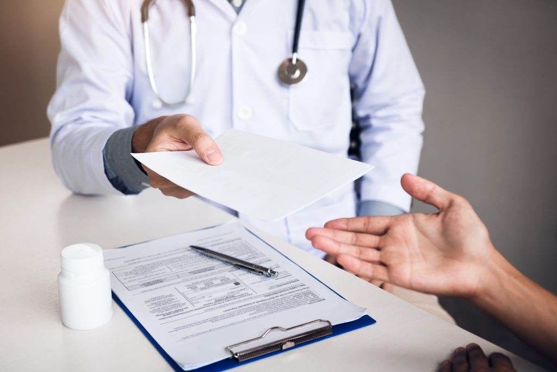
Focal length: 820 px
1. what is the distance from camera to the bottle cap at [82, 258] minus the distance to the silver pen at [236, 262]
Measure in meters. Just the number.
-0.16
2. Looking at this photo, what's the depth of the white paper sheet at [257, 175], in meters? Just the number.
1.01
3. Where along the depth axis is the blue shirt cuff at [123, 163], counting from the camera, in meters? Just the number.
1.29
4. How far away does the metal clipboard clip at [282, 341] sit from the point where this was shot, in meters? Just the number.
0.91
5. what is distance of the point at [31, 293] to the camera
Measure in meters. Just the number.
1.03
